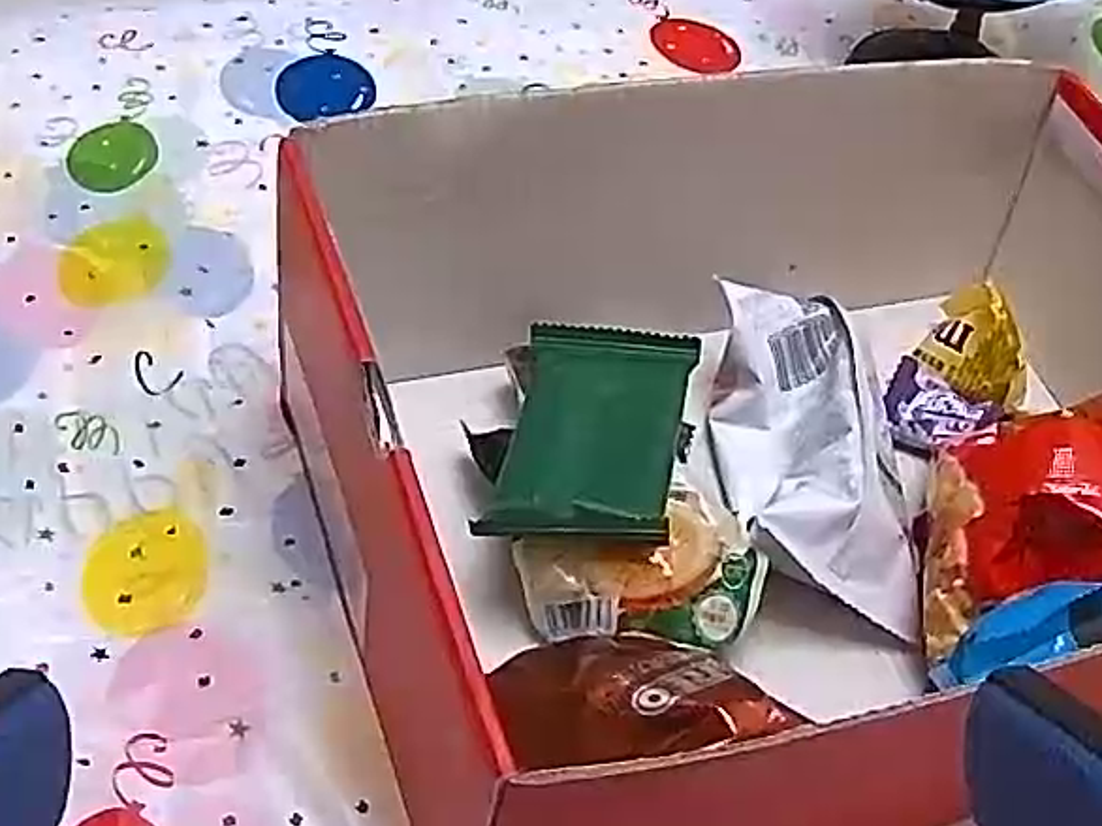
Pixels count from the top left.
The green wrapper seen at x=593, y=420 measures 2 inches across.
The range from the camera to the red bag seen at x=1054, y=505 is 15 inches.
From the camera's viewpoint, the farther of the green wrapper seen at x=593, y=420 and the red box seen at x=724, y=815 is the green wrapper.
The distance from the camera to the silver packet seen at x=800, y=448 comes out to 17 inches.
